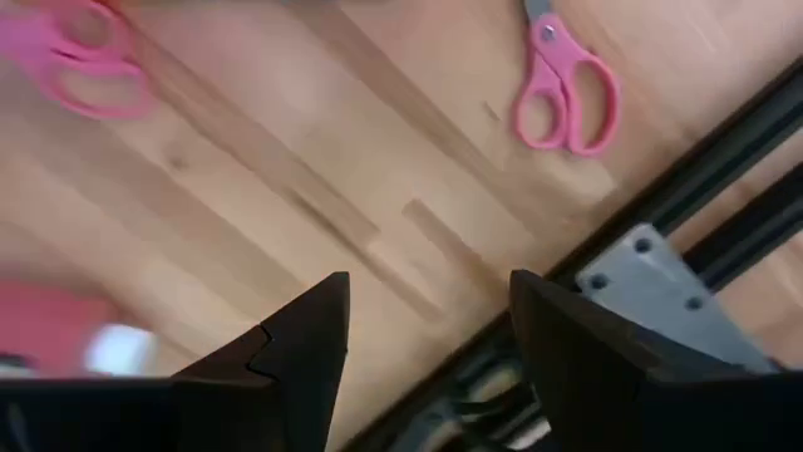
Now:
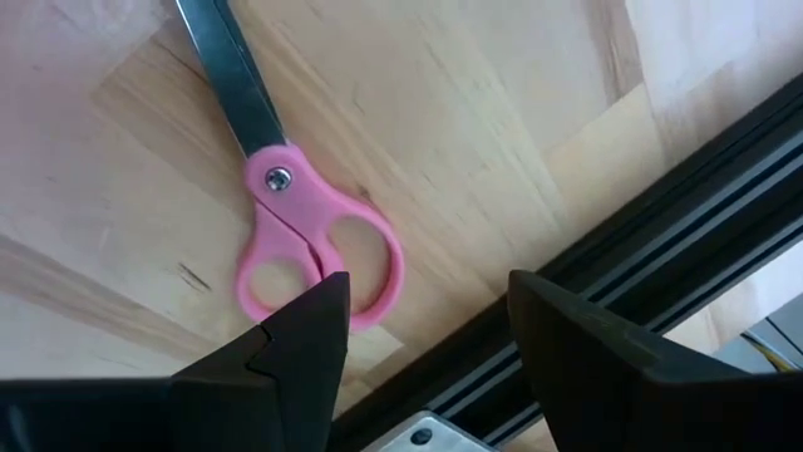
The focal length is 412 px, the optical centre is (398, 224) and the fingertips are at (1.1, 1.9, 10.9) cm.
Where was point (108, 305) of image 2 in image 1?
[443, 129]
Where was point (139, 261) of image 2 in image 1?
[465, 99]
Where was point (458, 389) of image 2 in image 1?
[670, 206]
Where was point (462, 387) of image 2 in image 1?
[673, 204]
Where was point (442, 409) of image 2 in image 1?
[659, 225]
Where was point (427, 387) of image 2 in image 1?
[639, 211]
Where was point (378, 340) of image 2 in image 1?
[600, 178]
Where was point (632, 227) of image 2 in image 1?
out of view
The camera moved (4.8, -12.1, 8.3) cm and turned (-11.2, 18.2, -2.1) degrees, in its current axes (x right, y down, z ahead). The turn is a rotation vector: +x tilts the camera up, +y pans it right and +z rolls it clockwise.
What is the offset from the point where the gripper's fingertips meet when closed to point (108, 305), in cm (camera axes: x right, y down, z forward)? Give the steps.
Match in image 1: (443, 129)
Lens distortion: small
Without the rotation = (443, 129) rotated by (11.2, -18.2, 2.1) degrees = (314, 36)
Shift in y = 36 − 305 = -269 px
Pixels from centre = 36 − 224 = -188 px
Depth = (focal length × move down − pixels from centre × move ahead) / shift = (412 × (-12.1) − (-188) × 8.3) / (-269) = (-4985.2 − (-1560.4)) / (-269) = -3424.8 / (-269) = 12.7 cm
Right of the camera = (x − centre x) × depth / focal length = (108 − 398) × 12.7 / 412 = -8.9 cm
Down from the camera = (y − centre y) × depth / focal length = (305 − 224) × 12.7 / 412 = 2.5 cm
Offset = (right, down, depth) − fingertips = (-8.9, 2.5, 12.7) − (1.1, 1.9, 10.9) = (-10.0, 0.6, 1.8) cm
Between the fingers? no
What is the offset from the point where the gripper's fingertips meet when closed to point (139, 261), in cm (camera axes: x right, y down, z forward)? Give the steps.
Match in image 1: (465, 99)
Lens distortion: small
Without the rotation = (465, 99) rotated by (11.2, -18.2, 2.1) degrees = (339, 5)
Shift in y = 5 − 261 = -256 px
Pixels from centre = 5 − 224 = -219 px
Depth = (focal length × move down − pixels from centre × move ahead) / shift = (412 × (-12.1) − (-219) × 8.3) / (-256) = (-4985.2 − (-1817.7)) / (-256) = -3167.5 / (-256) = 12.4 cm
Right of the camera = (x − centre x) × depth / focal length = (139 − 398) × 12.4 / 412 = -7.8 cm
Down from the camera = (y − centre y) × depth / focal length = (261 − 224) × 12.4 / 412 = 1.1 cm
Offset = (right, down, depth) − fingertips = (-7.8, 1.1, 12.4) − (1.1, 1.9, 10.9) = (-8.9, -0.8, 1.5) cm
Between the fingers? no
